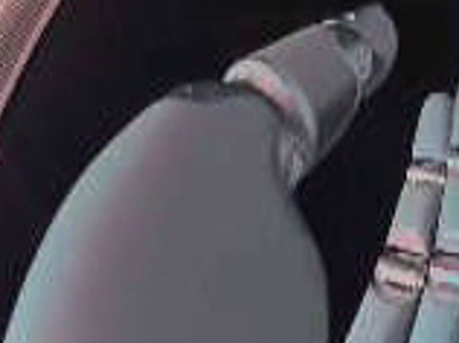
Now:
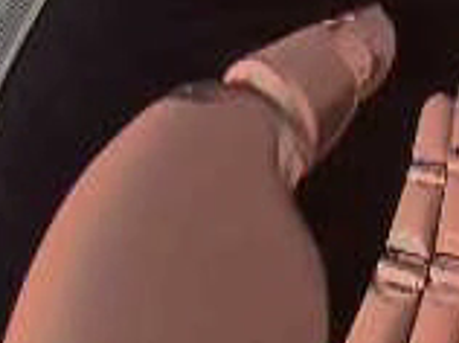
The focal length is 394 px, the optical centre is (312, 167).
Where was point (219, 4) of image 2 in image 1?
[235, 6]
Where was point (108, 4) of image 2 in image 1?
[124, 3]
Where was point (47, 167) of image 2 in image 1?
[60, 164]
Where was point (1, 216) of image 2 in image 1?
[13, 212]
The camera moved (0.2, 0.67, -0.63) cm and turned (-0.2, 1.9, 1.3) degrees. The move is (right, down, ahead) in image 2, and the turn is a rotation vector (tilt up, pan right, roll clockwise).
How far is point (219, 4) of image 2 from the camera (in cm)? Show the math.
Same point in image 1: (235, 6)
Lens distortion: too large to triangulate
Depth ~ 86.1 cm
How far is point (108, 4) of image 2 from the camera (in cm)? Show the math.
Same point in image 1: (124, 3)
Lens distortion: too large to triangulate
Depth ~ 98.7 cm
